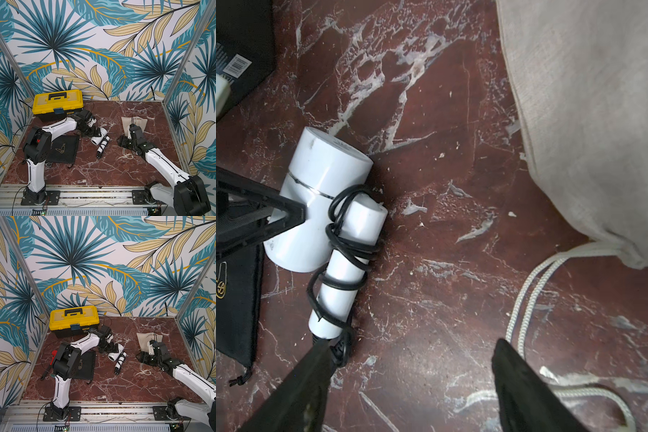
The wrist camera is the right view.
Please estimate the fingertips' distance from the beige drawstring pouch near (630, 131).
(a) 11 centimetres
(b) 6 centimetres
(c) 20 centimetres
a
